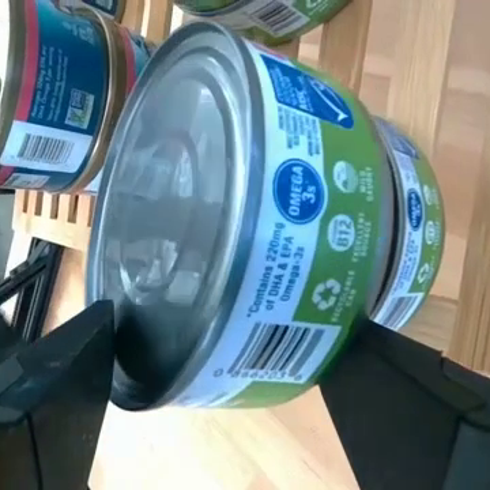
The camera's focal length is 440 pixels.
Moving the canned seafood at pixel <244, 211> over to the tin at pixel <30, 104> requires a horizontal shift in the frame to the left.
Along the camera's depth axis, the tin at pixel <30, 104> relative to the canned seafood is farther.
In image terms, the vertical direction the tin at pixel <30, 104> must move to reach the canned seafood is down.
